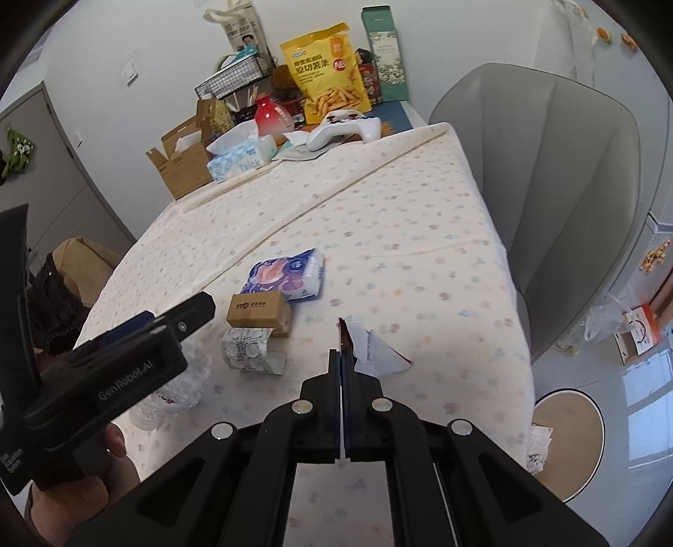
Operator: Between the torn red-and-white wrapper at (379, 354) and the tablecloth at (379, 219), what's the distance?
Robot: 16.2 centimetres
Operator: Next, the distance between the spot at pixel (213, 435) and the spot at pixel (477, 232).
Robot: 25.6 centimetres
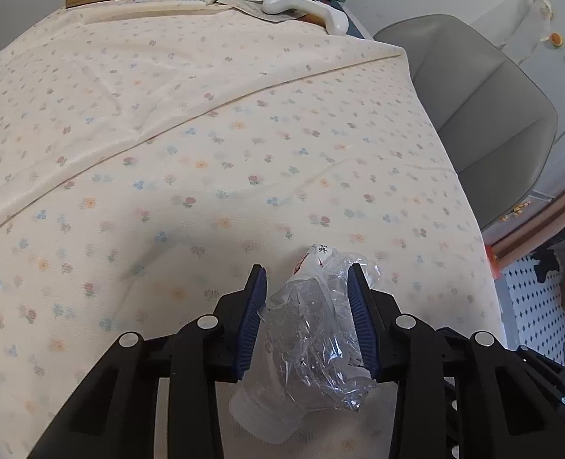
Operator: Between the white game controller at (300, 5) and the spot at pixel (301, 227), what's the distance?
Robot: 40.4 centimetres
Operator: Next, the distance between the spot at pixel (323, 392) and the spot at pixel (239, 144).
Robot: 16.6 centimetres
